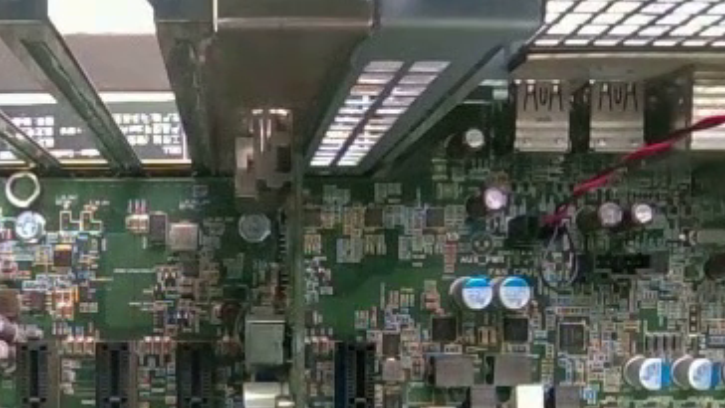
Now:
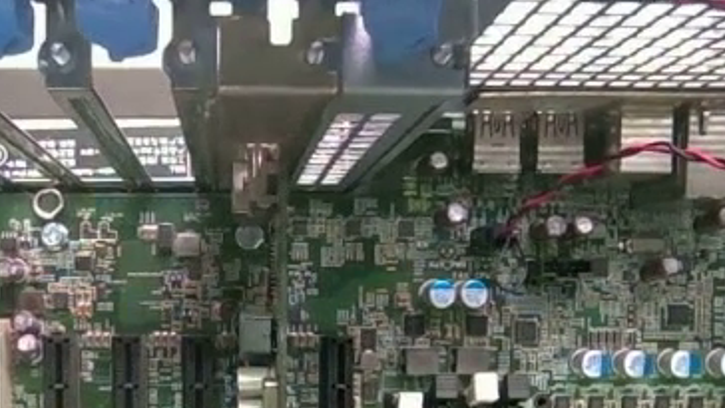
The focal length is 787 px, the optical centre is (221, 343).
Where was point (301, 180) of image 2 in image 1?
[316, 159]
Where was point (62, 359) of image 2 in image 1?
[39, 368]
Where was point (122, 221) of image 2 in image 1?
[108, 210]
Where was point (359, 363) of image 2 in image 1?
[380, 373]
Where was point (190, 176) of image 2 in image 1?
[186, 157]
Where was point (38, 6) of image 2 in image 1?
out of view
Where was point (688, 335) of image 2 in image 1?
out of view
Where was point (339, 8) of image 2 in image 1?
out of view
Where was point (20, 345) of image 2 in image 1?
out of view
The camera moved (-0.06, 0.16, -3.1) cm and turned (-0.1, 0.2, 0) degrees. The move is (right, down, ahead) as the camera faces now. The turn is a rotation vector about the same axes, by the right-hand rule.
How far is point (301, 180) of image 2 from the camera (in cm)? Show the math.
Same point in image 1: (316, 159)
Lens distortion: small
Without the rotation = (316, 159) rotated by (0.1, -0.2, 0) degrees = (313, 158)
Disparity in y = 158 - 180 = -22 px
Pixels from centre = 158 - 343 = -185 px
Depth = (focal length × move down - pixels from centre × move ahead) / disparity = (787 × 0.16 - (-185) × (-3.1)) / (-22) = (125.92 - 573.5) / (-22) = -447.58 / (-22) = 20.3 cm
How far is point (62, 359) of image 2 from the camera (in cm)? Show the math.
Same point in image 1: (39, 368)
Lens distortion: small
Without the rotation = (39, 368) rotated by (0.1, -0.2, 0) degrees = (36, 367)
Disparity in x = 36 - 62 = -26 px
Pixels from centre = 36 - 221 = -185 px
Depth = (focal length × move right - pixels from centre × move ahead) / disparity = (787 × (-0.06) - (-185) × (-3.1)) / (-26) = (-47.22 - 573.5) / (-26) = -620.72 / (-26) = 23.9 cm
